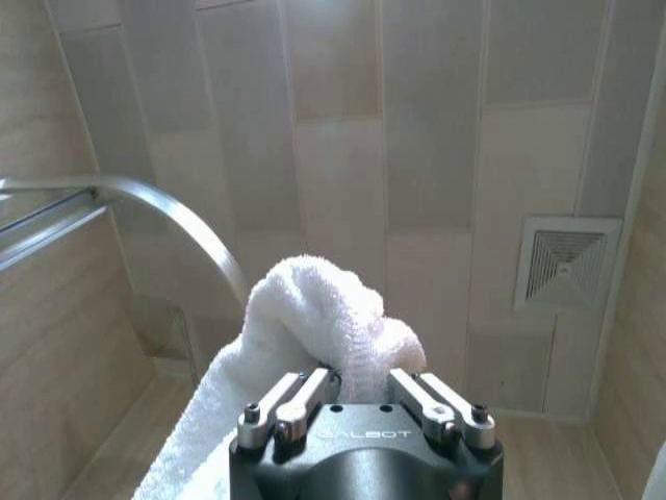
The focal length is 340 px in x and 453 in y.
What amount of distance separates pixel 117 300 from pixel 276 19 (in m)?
1.176

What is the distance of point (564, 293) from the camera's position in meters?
1.109

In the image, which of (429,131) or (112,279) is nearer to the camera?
(429,131)

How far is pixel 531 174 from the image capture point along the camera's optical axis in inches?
40.14

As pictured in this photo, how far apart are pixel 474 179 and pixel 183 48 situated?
1.050 m

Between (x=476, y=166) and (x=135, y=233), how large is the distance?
55.36 inches

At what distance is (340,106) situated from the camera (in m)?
1.105

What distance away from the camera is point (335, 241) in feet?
4.174

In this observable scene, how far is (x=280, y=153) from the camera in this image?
1217 mm

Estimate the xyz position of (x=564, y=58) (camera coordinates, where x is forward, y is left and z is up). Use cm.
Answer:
(90.4, -61.8, 40.1)

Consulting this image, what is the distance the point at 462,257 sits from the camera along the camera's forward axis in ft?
3.816

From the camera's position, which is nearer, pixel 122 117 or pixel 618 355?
pixel 618 355

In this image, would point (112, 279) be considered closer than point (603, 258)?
No

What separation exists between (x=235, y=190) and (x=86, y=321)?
757 millimetres

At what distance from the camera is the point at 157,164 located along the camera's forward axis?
137.5 cm

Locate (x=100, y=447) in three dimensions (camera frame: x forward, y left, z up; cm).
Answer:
(144.3, 101.6, -61.5)

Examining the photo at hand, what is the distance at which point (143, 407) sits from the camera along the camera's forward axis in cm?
158.5
